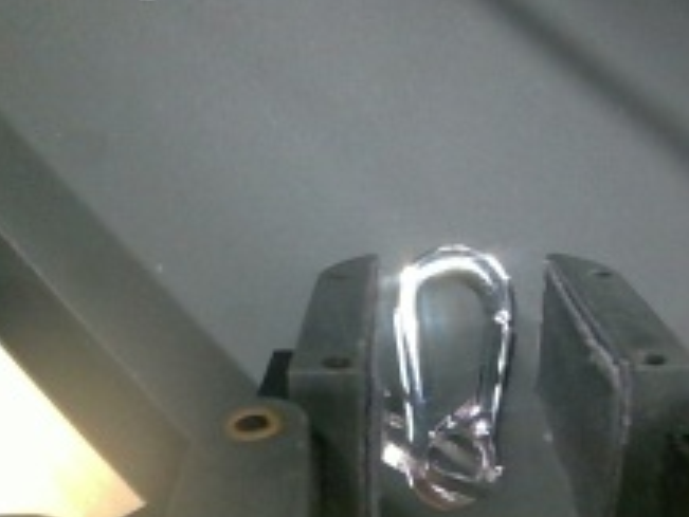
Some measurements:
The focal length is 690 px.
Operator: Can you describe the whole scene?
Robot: Two dark grey gripper jaws come in from the bottom of the view, with a shiny metal carabiner in the gap between them. Behind them is a plain grey surface, with a dark shadowy band at the upper right. At the lower left there is a sloping grey edge and, beyond it, a bright, warm-toned patch.
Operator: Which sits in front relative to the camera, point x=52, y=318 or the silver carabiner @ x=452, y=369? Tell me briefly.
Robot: the silver carabiner @ x=452, y=369
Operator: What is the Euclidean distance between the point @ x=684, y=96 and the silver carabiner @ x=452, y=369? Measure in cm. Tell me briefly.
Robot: Best guess: 7.5 cm.
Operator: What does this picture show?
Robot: A shiny silver carabiner is positioned between the two dark jaws of a gripper, against a plain grey surface.
